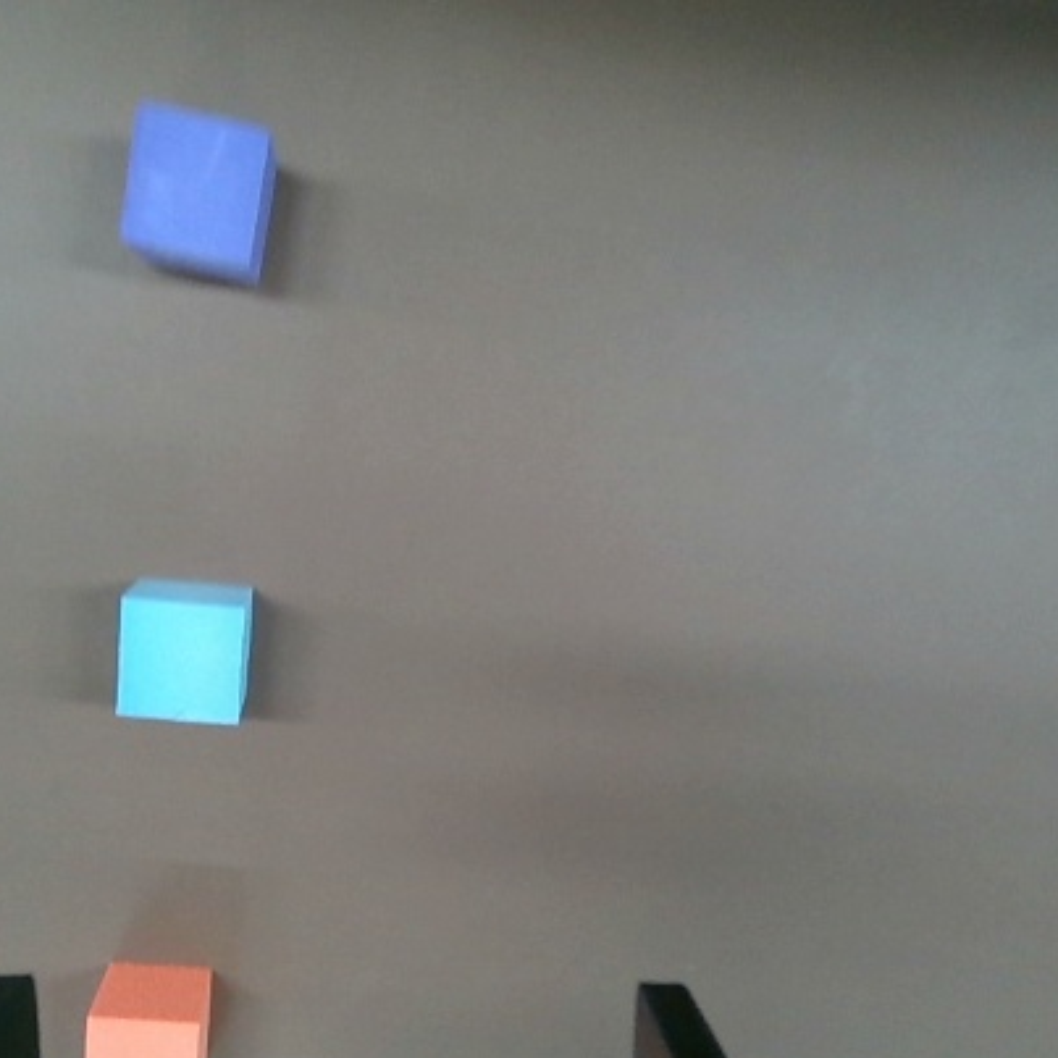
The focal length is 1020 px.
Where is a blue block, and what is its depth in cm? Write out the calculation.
Position in the image: (200, 169)
Opposite edges: (186, 269), (212, 114)
Apparent size = √((212 − 186)² + (269 − 114)²) = 157 px
Real size ≈ 6.8 cm
Distance = focal length × real size ÷ apparent size = 1020 × 6.8 ÷ 157 = 44.2 cm
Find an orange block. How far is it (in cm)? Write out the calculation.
Position in the image: (148, 1022)
Opposite edges: (88, 1039), (206, 1048)
Apparent size = √((206 − 88)² + (1048 − 1039)²) = 118 px
Real size ≈ 6.3 cm
Distance = focal length × real size ÷ apparent size = 1020 × 6.3 ÷ 118 = 54.5 cm
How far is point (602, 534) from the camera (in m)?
0.57
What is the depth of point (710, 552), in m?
0.57
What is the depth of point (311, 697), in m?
0.57
